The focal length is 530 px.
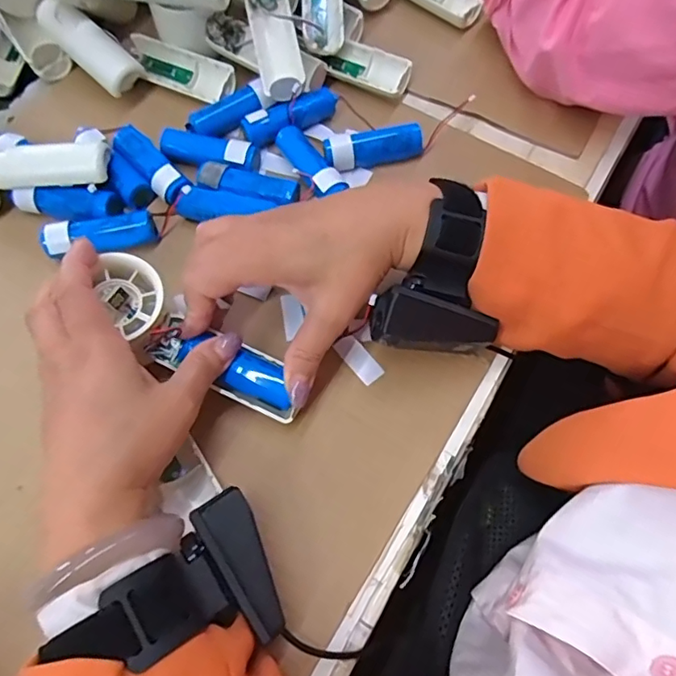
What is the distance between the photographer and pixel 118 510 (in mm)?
234

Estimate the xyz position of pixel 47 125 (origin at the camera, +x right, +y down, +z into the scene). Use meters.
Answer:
(-0.237, -0.174, 0.437)

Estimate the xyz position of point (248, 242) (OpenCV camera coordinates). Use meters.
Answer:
(-0.049, -0.052, 0.290)

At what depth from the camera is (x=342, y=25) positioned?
419mm

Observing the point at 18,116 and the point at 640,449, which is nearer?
the point at 640,449

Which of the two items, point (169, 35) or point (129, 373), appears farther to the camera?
point (169, 35)

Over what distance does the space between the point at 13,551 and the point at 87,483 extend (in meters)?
0.116

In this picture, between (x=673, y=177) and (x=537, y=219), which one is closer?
(x=537, y=219)

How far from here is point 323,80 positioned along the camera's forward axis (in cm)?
41.7

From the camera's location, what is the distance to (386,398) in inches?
13.20

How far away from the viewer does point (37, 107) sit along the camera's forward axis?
1.437 ft

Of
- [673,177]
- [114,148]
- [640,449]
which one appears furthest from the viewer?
[673,177]

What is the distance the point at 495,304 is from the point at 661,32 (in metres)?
0.185

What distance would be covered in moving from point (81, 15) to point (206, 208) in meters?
0.196

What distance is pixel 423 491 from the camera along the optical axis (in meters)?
0.313

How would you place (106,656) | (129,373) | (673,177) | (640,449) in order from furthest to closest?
(673,177), (129,373), (640,449), (106,656)

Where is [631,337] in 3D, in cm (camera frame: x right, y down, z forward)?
(16.9, 0.0, 30.9)

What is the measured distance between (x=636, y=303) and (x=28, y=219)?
15.89 inches

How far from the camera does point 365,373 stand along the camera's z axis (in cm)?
34.0

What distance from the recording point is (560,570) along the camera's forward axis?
0.236 metres

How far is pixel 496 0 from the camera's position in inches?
16.02

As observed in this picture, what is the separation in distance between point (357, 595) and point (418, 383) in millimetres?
128

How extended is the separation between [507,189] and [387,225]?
7.7cm
